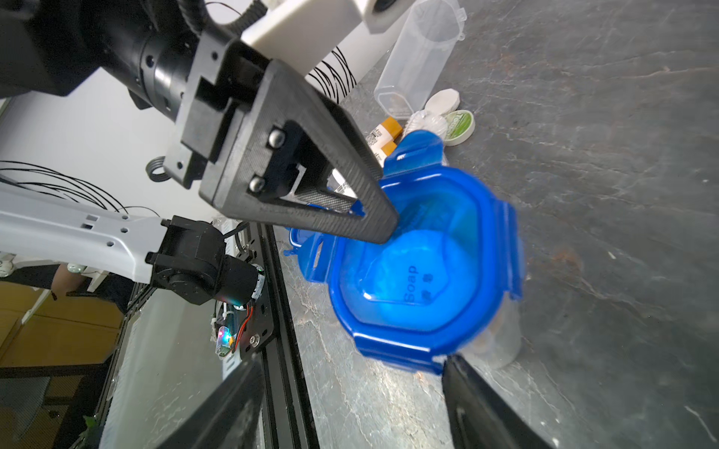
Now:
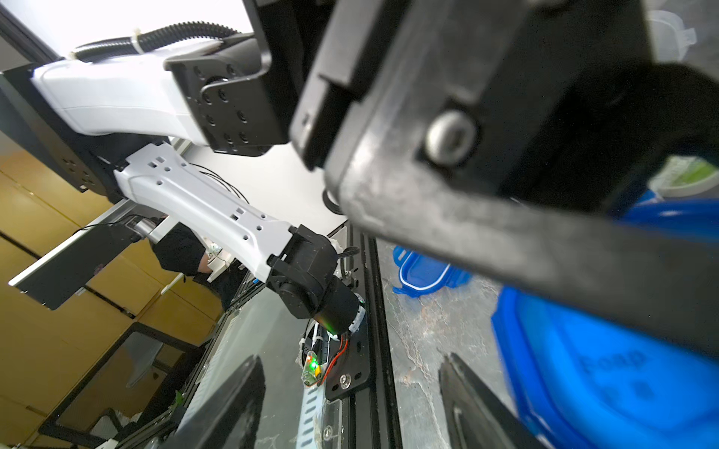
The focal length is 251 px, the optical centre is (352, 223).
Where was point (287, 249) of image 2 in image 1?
[165, 242]
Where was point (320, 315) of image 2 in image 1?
[221, 293]
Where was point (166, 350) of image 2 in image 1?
[56, 382]
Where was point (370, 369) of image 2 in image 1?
[273, 323]
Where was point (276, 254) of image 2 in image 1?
[155, 250]
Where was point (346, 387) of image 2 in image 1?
[256, 344]
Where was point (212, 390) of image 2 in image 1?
[131, 396]
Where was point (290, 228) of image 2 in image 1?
[162, 222]
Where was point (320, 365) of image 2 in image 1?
[233, 335]
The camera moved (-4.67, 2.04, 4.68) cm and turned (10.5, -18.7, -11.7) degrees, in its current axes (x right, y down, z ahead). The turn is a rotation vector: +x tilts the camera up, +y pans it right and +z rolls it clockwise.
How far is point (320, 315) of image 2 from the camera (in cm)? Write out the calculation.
Match in image 1: (221, 293)
Lens distortion: small
Without the rotation = (221, 293) rotated by (-10.5, 18.7, 11.7) degrees = (293, 315)
Disparity in x = 293 - 320 = -27 px
Pixels from centre = 293 - 352 = -59 px
Depth = (focal length * move right - pixels from centre * move ahead) / disparity = (251 * (-4.67) - (-59) * 4.68) / (-27) = (-1172.17 - (-276.12)) / (-27) = -896.05 / (-27) = 33.2 cm
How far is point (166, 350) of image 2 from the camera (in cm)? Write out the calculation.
Match in image 1: (56, 382)
Lens distortion: small, but non-square pixels can throw off triangulation
Depth ≈ 130.8 cm
